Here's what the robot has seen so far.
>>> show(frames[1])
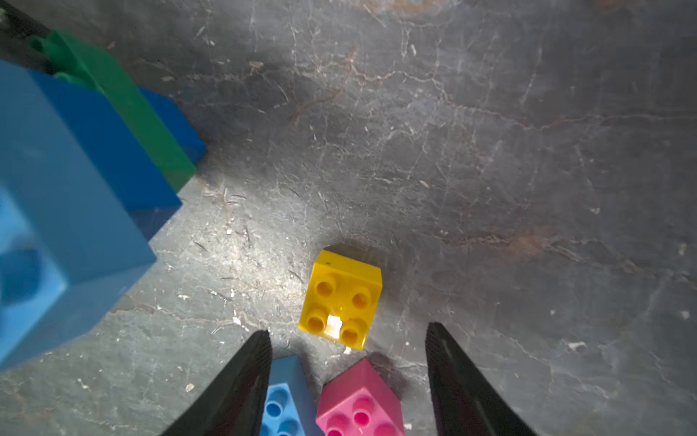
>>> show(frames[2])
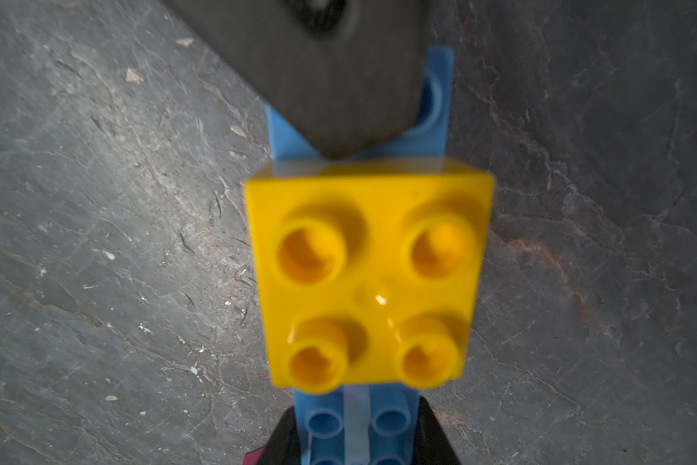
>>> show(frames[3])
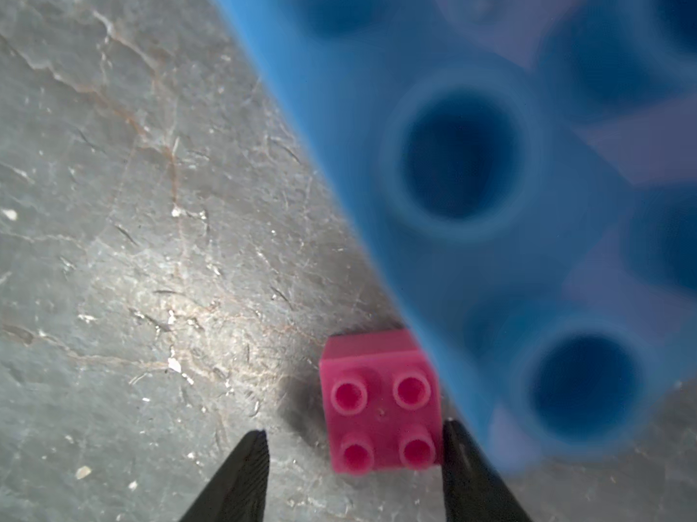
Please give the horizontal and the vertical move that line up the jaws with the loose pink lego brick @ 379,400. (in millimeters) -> Right by 8 mm / up by 20 mm.
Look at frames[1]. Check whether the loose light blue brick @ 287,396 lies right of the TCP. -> No.
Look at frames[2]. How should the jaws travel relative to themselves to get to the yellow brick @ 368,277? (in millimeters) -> Right by 2 mm / up by 66 mm / back by 25 mm.
